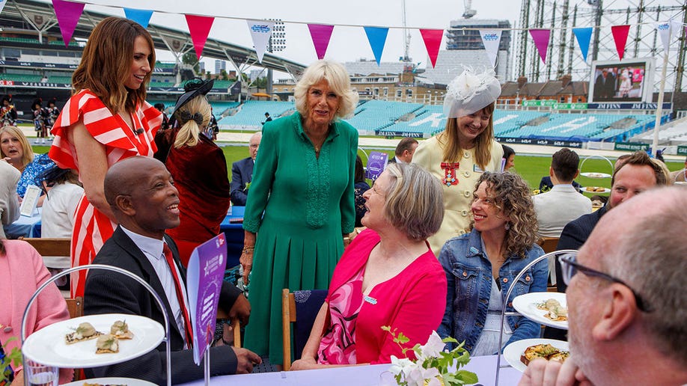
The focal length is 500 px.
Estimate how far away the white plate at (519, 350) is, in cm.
169.2
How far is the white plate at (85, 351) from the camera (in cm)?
120.9
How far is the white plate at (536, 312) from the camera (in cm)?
162.8
